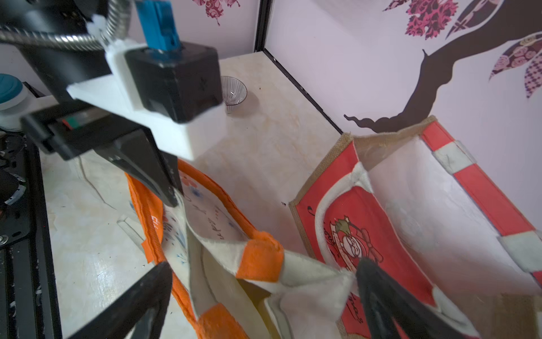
The left-right offset of the bag at column 473, row 244 with respect to the end effector is 11.9 in to the right.
Counting only the direction the gripper points, the bag at column 473, row 244 is ahead of the jaw tips by 5.4 in.
